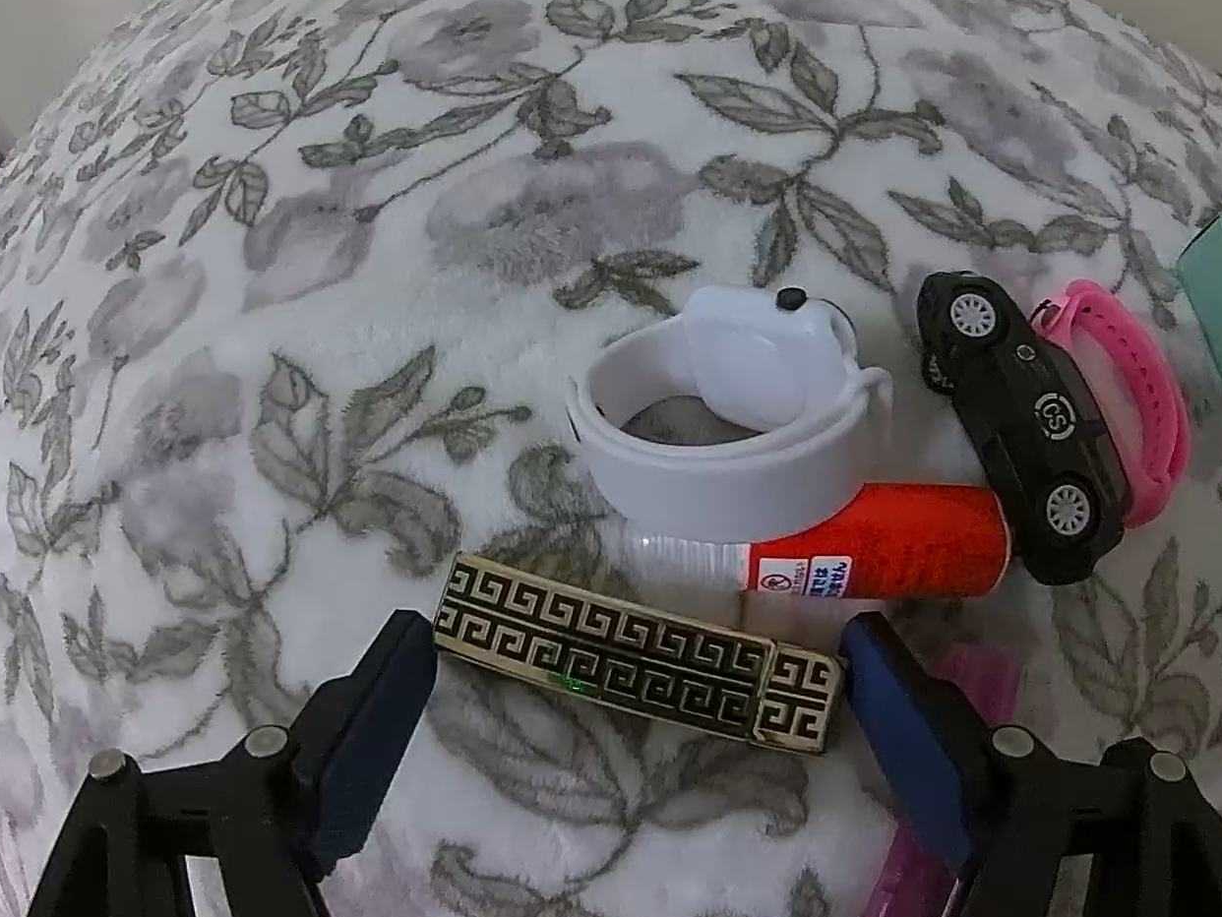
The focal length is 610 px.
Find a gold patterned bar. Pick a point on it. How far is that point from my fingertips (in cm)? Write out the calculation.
Where the fingertips would meet: at (632, 616), depth ≈ 13.1 cm
Gold patterned bar: at (605, 650), depth ≈ 10.7 cm
Forward = object depth - fingertip depth = 10.7 - 13.1 = -2.4 cm
Right of the fingertips ≈ -0.5 cm
Down from the fingertips ≈ 0.0 cm
Straight-line distance = sqrt(forward^2 + right^2 + down^2) = sqrt((-2.4)^2 + (-0.5)^2 + 0.0^2) = 2.5 cm
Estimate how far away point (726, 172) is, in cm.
15.9
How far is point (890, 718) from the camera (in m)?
0.089
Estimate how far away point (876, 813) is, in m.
0.106
